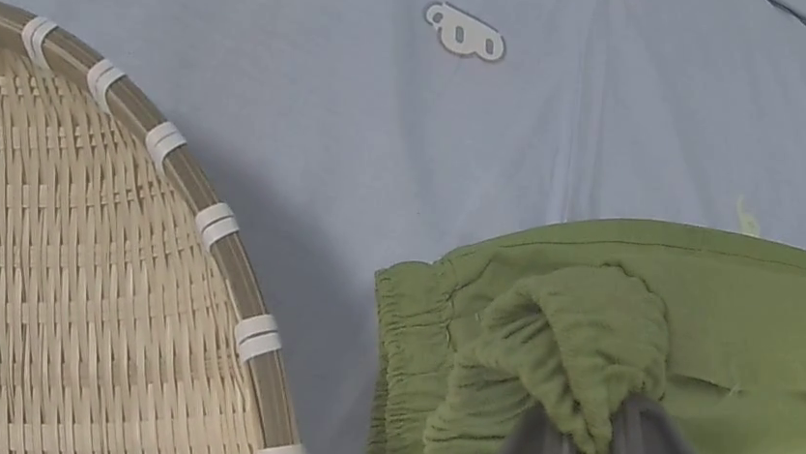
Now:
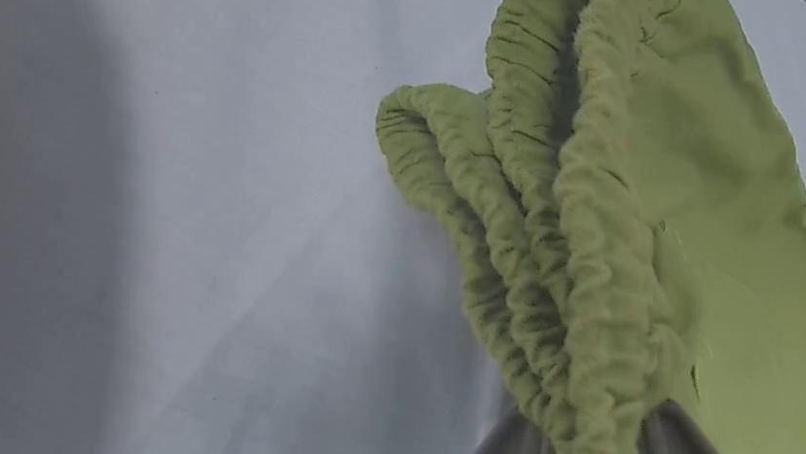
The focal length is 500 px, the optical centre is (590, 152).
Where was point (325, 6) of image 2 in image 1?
[372, 169]
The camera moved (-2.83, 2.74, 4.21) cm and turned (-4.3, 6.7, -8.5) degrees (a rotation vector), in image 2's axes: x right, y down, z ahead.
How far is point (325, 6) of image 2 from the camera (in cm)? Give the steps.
Match in image 1: (372, 169)
Lens distortion: too large to triangulate
Estimated depth ~ 16.1 cm
